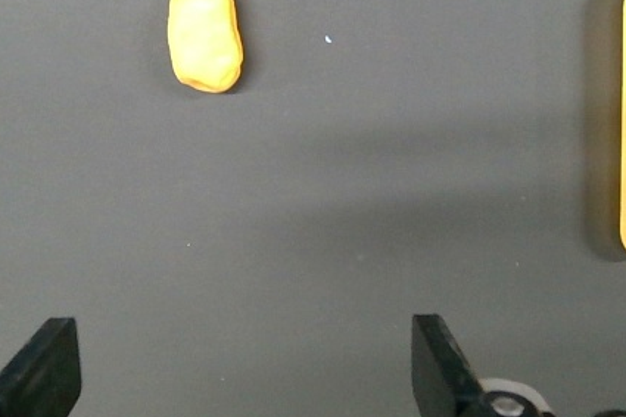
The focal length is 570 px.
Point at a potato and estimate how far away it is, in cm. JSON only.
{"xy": [205, 41], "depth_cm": 44.2}
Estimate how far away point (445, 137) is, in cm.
50.6
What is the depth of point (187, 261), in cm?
53.1
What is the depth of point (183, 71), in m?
0.453
